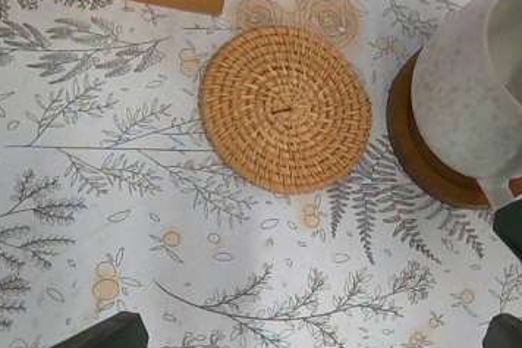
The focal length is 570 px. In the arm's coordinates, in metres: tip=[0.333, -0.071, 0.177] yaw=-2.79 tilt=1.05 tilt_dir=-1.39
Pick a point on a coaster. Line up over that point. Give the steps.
Coaster: pixel (286, 113)
Where the gripper would land: (233, 335)
Gap right in the picture: about 0.026 m
Gap up in the picture: about 0.124 m
Picture right, in the arm's axes = (cos(yaw), sin(yaw)) = (cos(-2.79), sin(-2.79)) = (-0.939, -0.344)
Picture up, in the arm's axes = (-sin(yaw), cos(yaw)) = (0.344, -0.939)
Move = gap right * picture right + gap up * picture up = 0.026 * (-0.939, -0.344) + 0.124 * (0.344, -0.939) = (0.018, -0.125) m
Target = tip + move = (0.333, -0.071) + (0.018, -0.125) = (0.351, -0.196) m
Distance to move = sqrt(0.018^2 + (-0.125)^2) = 0.126 m
Lined up already (within 0.02 m)? 0.126 >= 0.02, so no
